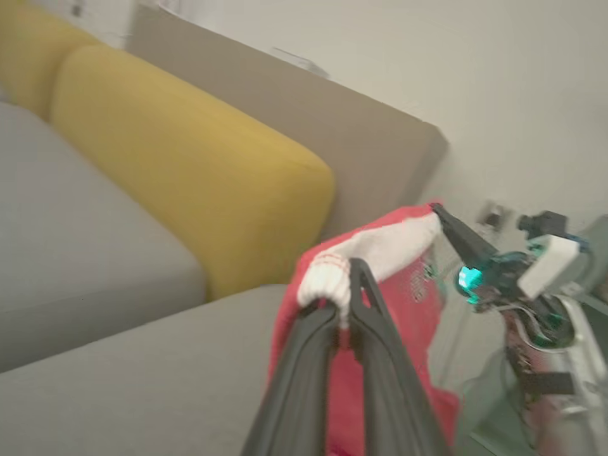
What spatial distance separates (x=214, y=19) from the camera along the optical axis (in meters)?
1.614

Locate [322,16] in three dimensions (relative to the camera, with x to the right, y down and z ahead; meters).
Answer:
(0.077, -0.868, 1.288)

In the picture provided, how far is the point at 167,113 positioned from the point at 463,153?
93.3 cm

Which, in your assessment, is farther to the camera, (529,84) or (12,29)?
(12,29)

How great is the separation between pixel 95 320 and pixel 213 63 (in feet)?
3.720

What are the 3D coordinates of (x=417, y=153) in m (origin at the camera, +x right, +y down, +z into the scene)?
(0.326, -0.216, 0.872)

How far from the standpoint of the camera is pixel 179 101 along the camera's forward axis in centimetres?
99.2

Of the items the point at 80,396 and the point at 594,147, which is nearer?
the point at 80,396

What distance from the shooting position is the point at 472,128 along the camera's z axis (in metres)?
0.960

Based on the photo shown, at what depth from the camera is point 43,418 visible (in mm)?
328

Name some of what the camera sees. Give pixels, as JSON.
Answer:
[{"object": "white ribbed band", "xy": [379, 251]}]

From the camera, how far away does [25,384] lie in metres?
0.361

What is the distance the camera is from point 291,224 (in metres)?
0.822

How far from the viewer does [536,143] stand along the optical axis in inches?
33.67

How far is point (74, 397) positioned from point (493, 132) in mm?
1142

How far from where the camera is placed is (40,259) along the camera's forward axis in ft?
1.877

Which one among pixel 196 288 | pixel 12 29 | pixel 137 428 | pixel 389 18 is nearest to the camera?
pixel 137 428

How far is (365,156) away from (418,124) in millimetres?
182
